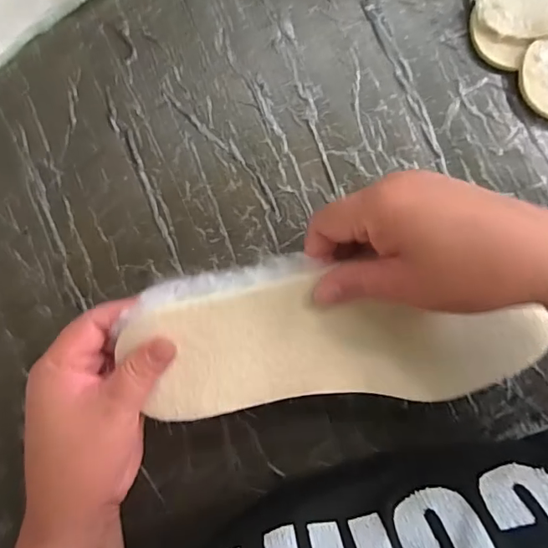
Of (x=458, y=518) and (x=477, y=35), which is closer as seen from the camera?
(x=458, y=518)

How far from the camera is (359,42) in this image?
34.4 cm

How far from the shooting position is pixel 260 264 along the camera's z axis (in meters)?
0.28

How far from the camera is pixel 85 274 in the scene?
339 millimetres

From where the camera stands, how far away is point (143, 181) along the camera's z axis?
1.113ft

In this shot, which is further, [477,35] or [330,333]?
[477,35]

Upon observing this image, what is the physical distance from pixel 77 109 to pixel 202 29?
0.375 feet

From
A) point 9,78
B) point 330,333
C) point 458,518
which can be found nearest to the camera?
point 458,518

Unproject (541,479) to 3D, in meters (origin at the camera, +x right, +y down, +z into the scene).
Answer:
(0.113, 0.087, 0.239)

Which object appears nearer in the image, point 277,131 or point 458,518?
point 458,518

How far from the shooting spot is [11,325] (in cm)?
33.5

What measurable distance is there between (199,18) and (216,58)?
0.03 metres

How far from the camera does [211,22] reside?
0.34 m

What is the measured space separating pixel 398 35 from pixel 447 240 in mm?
195

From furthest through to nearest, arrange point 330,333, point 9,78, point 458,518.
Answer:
point 9,78, point 330,333, point 458,518

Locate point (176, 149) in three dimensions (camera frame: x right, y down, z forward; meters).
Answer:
(-0.076, -0.096, 0.340)

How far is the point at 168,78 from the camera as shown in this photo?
0.34 m

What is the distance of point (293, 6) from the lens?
1.114 feet

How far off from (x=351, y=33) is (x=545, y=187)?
173 mm

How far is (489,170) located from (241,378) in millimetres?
227

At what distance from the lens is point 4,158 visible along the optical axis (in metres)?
0.33

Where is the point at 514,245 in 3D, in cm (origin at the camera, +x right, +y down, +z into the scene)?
(10.3, -1.5, 22.7)

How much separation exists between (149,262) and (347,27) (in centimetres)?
22.8
